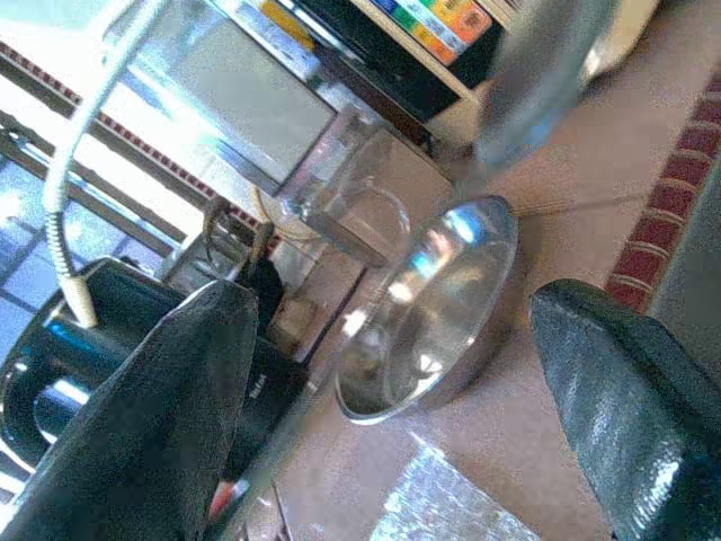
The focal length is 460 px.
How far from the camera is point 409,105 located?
47.3 centimetres

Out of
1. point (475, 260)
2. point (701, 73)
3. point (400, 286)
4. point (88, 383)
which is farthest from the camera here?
point (88, 383)

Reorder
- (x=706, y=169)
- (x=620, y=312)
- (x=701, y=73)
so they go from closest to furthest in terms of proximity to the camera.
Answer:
(x=620, y=312), (x=706, y=169), (x=701, y=73)

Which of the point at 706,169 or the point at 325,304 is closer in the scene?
the point at 706,169

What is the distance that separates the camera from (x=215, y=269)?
641 mm

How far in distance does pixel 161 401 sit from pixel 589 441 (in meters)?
0.070

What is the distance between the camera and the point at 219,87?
16.44 inches

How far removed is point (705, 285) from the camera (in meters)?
0.218

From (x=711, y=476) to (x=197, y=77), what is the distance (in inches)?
17.69

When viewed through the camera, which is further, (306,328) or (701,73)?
(306,328)

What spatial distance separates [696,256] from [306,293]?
2.128 ft

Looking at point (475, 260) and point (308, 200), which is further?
point (308, 200)

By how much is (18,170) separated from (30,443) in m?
0.696

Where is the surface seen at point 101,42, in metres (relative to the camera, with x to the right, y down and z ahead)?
(-0.217, -0.189, 0.387)

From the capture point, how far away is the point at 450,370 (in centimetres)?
23.7

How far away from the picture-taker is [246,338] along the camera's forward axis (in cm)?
9.2

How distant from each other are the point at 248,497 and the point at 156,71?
40.9cm

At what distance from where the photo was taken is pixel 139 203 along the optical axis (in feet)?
2.927

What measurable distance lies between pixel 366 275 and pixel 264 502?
27.4 centimetres

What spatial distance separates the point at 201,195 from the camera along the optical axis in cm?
89.1

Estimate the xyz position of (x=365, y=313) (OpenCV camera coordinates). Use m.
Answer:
(0.007, 0.042, 0.388)

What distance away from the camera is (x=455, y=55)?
368mm

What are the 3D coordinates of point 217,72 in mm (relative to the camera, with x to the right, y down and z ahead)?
(-128, -176, 417)
